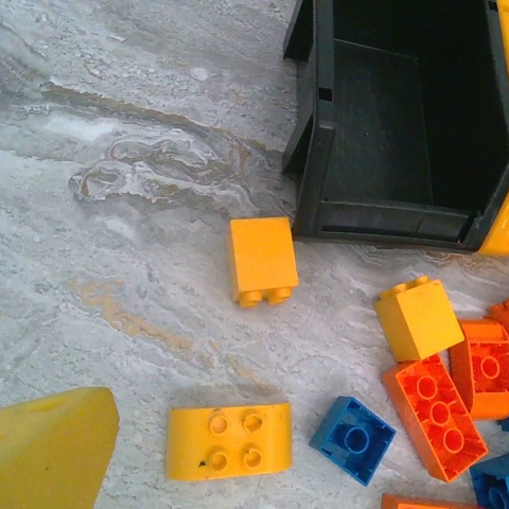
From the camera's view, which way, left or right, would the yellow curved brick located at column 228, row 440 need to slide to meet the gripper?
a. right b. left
a. right

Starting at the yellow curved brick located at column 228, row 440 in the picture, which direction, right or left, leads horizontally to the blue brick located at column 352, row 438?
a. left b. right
b. right

